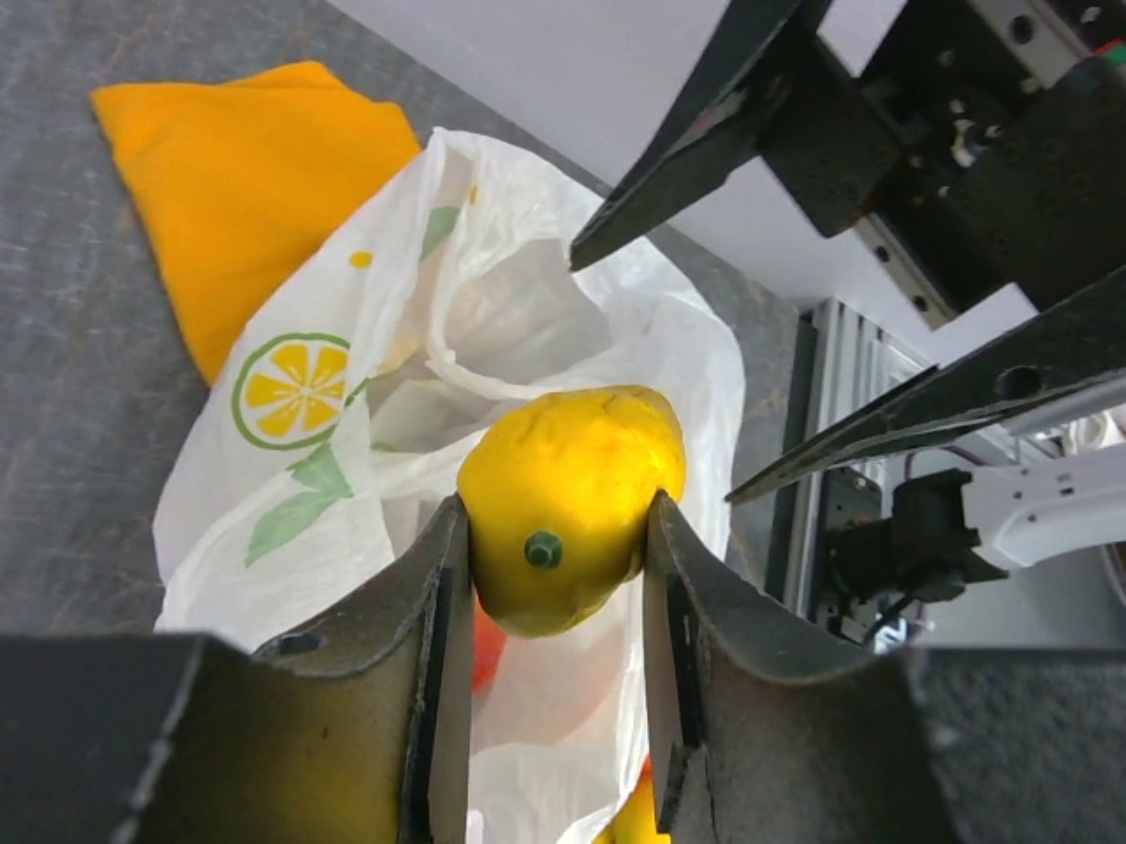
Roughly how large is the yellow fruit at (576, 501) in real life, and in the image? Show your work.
True size ≈ 4.4 cm
Opposite edges: (558, 395), (596, 611)
Apparent size = √((596 − 558)² + (611 − 395)²) = 219 px
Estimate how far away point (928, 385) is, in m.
0.172
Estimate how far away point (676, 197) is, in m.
0.225
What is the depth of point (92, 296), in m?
0.411
